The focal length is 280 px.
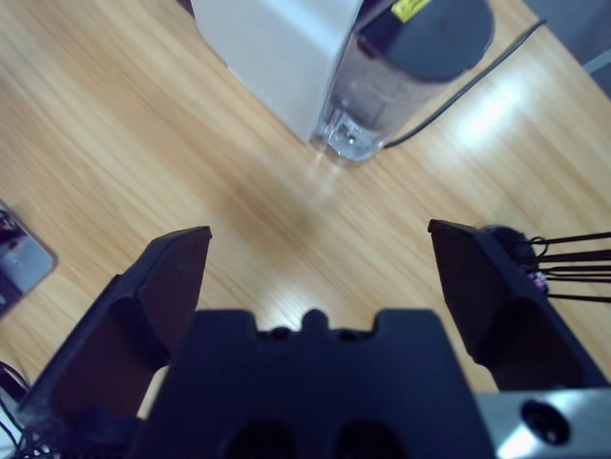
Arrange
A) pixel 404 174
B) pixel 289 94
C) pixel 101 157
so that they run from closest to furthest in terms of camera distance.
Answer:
pixel 289 94 → pixel 101 157 → pixel 404 174

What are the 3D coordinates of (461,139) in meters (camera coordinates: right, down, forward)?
(0.194, -0.136, 0.371)

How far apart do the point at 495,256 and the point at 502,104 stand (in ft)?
1.374

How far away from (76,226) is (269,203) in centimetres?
19.5

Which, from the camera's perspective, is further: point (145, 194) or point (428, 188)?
point (428, 188)

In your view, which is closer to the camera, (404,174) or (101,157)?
(101,157)

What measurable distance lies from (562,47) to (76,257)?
710mm

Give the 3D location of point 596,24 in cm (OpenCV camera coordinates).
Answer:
(157.4, -121.8, 145.6)

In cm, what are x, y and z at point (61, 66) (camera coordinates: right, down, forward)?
(-27.3, -19.1, 29.6)

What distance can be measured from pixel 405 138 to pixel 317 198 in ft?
0.450

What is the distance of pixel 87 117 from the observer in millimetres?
295

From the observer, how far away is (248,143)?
32.3 centimetres

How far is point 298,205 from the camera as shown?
325 mm

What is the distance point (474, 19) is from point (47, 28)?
0.429m

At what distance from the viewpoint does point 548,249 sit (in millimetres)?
378

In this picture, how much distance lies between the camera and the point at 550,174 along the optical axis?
0.390 meters

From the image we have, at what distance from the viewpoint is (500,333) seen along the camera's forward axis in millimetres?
78

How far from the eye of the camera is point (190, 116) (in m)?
0.314

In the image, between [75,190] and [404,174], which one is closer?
[75,190]

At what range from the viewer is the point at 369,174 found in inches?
13.56

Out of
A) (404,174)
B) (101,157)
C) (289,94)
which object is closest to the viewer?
(289,94)

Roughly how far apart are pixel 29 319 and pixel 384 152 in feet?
1.368

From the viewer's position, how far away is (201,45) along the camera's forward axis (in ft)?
1.067
